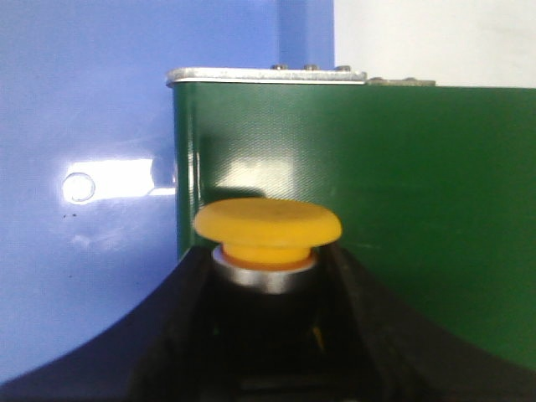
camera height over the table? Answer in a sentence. The camera is at 23 cm.
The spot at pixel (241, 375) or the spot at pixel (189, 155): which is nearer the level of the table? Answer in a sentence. It's the spot at pixel (189, 155).
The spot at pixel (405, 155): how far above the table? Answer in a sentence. It's 7 cm up.
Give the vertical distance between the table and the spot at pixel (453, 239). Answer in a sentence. It's 6 cm up.
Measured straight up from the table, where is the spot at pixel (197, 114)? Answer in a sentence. Its height is 7 cm.
